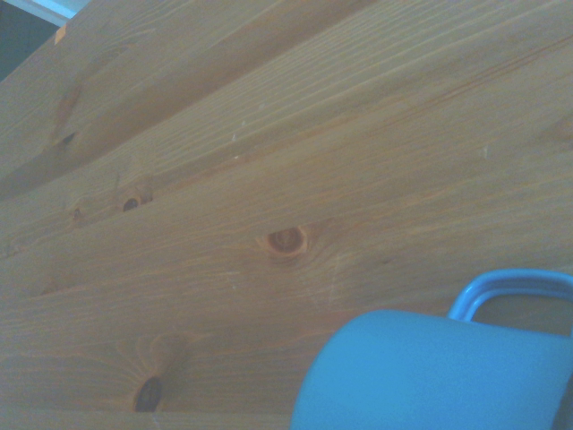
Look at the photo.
1. Where in the image do you see a handle, and how far from the camera (in centimetres)? It may not be in the frame, in which case answer "None".
(510,287), 19.7 centimeters
